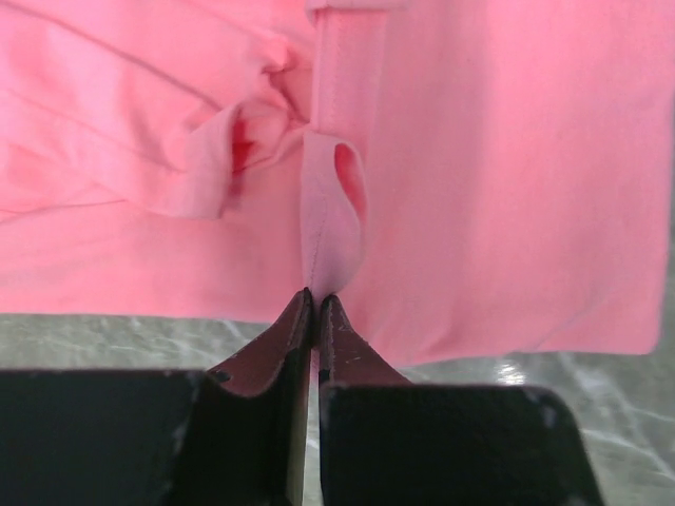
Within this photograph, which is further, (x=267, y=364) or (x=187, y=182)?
(x=187, y=182)

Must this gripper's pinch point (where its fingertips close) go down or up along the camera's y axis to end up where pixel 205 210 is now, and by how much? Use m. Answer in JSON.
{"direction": "up", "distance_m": 0.040}

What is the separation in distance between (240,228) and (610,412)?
0.215m

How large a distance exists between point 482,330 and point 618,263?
0.071m

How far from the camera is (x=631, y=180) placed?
188mm

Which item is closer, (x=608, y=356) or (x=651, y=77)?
(x=651, y=77)

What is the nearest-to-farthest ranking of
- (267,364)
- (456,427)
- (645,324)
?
(456,427), (267,364), (645,324)

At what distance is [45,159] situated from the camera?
0.734 feet

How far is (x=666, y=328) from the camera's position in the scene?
205 millimetres

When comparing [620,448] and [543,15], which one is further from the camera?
[620,448]

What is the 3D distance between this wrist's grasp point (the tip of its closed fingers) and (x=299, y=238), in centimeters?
6.3

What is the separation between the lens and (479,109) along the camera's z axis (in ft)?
0.618

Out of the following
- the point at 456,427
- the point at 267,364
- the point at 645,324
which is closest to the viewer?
the point at 456,427

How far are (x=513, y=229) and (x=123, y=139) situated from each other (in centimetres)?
20.4

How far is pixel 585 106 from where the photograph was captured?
0.607ft

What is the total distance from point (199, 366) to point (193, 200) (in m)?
0.094

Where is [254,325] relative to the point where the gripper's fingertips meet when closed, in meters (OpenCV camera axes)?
(-0.038, 0.020, 0.076)

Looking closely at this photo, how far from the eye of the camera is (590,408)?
0.214 meters

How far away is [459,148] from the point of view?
0.191 meters

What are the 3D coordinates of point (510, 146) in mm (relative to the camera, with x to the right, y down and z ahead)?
(81, -51, 190)

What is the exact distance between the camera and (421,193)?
0.640 feet

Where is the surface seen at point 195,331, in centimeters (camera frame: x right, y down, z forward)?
(-7.8, 4.2, 22.9)

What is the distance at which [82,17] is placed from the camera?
0.213m

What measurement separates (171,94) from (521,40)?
17.1 centimetres

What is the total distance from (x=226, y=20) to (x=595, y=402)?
0.889ft

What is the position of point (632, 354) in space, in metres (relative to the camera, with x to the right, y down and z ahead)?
(0.150, 0.050, 0.207)

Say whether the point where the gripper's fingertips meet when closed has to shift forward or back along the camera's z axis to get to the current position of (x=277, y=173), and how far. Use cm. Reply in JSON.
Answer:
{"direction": "forward", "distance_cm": 5.2}
